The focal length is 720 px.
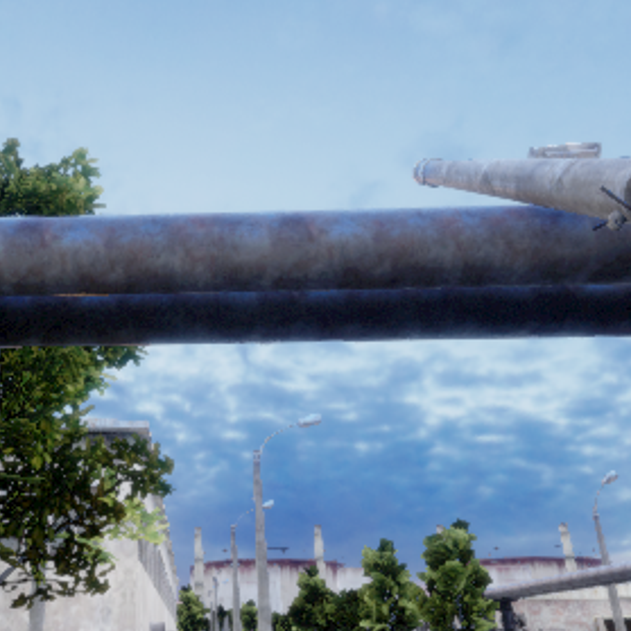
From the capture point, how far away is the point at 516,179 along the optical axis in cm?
570

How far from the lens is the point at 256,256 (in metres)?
5.12

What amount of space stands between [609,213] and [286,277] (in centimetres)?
195

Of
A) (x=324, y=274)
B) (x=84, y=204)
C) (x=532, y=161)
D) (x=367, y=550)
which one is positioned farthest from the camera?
(x=367, y=550)

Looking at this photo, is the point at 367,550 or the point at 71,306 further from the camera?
the point at 367,550

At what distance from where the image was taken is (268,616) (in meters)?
23.5

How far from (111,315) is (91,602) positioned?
2106 cm

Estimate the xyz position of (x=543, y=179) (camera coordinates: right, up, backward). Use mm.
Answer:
(1416, 870, -5302)

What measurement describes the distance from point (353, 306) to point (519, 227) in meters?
1.36

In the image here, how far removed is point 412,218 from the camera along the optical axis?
17.7 ft

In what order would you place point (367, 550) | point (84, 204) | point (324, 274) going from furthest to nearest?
point (367, 550)
point (84, 204)
point (324, 274)

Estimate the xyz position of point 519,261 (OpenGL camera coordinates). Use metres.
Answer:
(1.32, 0.35, -5.47)

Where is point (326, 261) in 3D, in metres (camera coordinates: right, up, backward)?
(0.02, 0.36, -5.22)

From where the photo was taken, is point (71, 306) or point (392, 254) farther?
point (71, 306)

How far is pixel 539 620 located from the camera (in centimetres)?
4388

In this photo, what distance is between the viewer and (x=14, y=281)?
16.0 ft

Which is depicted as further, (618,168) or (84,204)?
(84,204)

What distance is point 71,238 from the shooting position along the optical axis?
489cm

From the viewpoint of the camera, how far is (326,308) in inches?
240

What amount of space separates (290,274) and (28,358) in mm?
4230

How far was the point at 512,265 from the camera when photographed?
18.0 feet

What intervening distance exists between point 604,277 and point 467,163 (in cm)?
168

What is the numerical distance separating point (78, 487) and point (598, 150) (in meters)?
7.69
